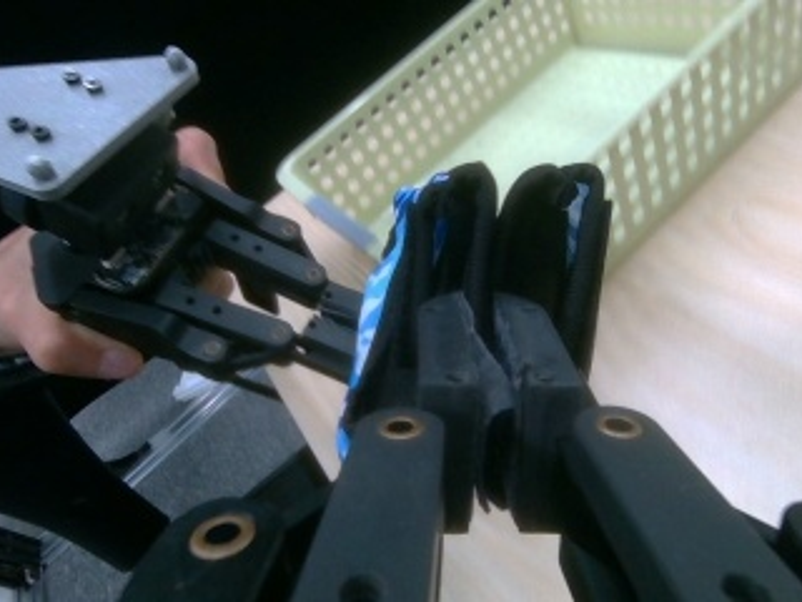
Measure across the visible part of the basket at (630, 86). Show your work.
Actual span ≈ 27.2 cm
Edge pixels: (314, 134), (748, 134)
Span in the image = 748 − 314 = 434 px
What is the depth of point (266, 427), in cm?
122.0
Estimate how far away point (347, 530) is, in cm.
5.3
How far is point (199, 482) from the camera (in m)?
1.208
